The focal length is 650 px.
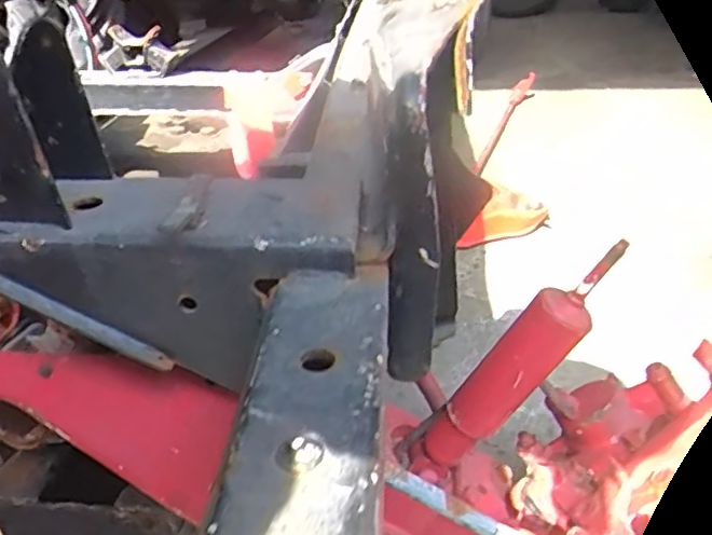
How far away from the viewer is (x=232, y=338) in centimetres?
32.2

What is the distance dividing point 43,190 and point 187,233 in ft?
0.219

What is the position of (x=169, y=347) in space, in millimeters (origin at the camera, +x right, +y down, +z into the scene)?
(-94, 40, 328)

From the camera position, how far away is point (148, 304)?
315mm

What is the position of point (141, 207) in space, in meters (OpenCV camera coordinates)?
(-0.106, -0.029, 0.321)

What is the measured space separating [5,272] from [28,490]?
0.237 metres

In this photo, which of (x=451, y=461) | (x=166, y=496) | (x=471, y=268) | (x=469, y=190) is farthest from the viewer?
(x=471, y=268)

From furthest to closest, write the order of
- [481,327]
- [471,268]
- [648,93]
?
[648,93]
[471,268]
[481,327]

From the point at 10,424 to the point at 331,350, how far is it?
24.9 centimetres

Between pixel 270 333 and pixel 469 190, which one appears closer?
pixel 270 333

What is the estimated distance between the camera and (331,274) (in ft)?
0.988

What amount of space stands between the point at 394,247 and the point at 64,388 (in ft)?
0.642

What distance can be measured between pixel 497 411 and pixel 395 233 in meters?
0.274

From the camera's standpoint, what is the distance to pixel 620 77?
2.563m

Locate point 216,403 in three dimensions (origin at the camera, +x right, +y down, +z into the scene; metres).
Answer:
(-0.076, 0.074, 0.353)

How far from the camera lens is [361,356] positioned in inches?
10.19

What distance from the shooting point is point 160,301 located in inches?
12.38

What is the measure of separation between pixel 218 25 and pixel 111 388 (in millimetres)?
2380

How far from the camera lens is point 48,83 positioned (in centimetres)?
33.0

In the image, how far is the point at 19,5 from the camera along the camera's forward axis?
73.07 inches

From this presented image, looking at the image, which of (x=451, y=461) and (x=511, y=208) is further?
(x=511, y=208)

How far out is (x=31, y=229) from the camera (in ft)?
1.007

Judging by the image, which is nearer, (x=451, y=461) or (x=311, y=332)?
(x=311, y=332)
